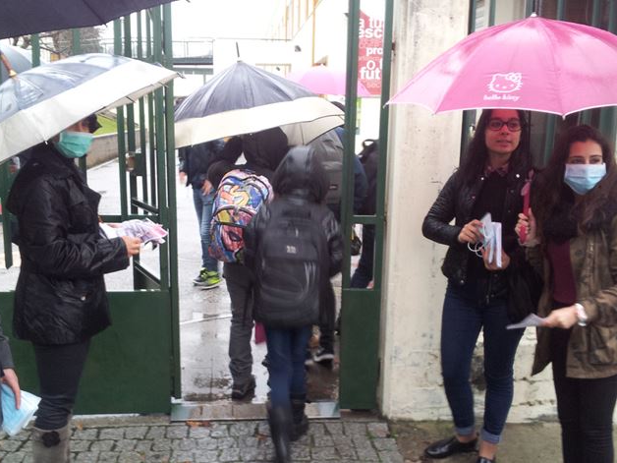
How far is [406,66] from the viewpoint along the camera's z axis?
3639 millimetres

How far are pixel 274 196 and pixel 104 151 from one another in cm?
1711

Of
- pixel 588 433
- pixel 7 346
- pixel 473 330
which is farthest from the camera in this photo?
pixel 473 330

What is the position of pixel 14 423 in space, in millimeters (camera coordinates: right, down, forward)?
(-1035, 674, 2209)

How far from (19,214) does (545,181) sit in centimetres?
226

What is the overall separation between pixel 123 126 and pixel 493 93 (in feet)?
7.83

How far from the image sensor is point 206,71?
31.7m

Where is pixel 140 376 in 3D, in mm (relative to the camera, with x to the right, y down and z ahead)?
(-1028, 886, 3891)

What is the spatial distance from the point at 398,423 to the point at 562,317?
5.75 ft

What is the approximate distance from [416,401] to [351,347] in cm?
52

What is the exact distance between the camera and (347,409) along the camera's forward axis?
161 inches

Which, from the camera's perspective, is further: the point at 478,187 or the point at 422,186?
the point at 422,186

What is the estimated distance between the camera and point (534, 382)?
4.05 metres

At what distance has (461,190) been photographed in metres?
3.27

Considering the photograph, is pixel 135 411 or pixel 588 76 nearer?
pixel 588 76

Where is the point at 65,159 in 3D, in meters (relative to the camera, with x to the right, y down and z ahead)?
(-1.07, -0.32, 2.78)

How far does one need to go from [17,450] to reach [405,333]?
2.32 m

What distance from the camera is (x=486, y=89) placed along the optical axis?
2.48 m

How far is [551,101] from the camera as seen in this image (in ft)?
7.69

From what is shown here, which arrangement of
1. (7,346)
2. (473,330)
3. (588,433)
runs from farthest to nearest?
(473,330) → (588,433) → (7,346)

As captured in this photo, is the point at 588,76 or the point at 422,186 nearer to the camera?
the point at 588,76

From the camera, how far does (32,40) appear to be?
3.55 meters

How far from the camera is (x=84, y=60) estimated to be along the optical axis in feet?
9.41
